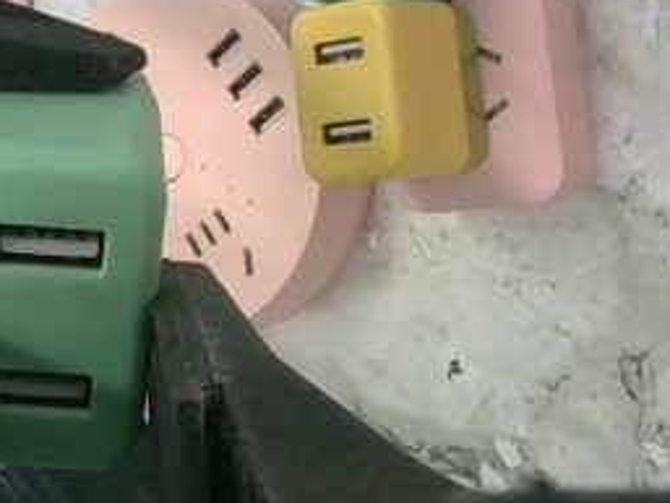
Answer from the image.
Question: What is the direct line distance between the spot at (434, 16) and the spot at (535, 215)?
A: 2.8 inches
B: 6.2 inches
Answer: A

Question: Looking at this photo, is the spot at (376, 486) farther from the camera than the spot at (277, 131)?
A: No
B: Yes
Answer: A

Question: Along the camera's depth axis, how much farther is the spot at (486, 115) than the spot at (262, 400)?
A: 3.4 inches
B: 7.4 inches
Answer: B

